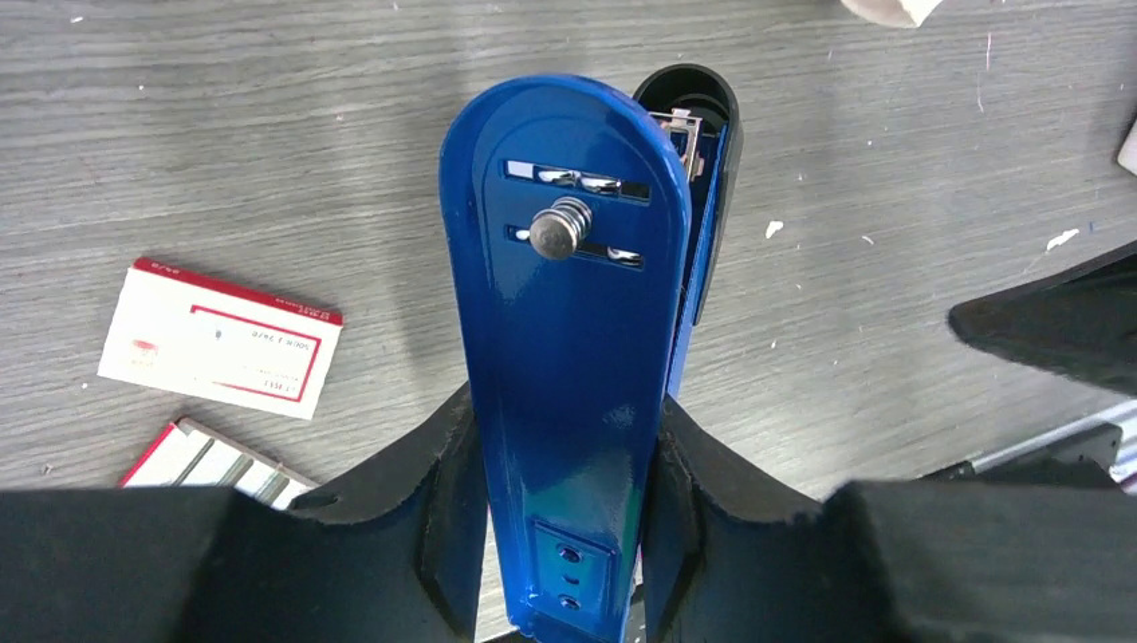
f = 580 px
the small white-and-red packet at pixel (211, 340) width, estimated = 4 cm
sensor-to-small white-and-red packet at pixel (211, 340) distance = 20 cm
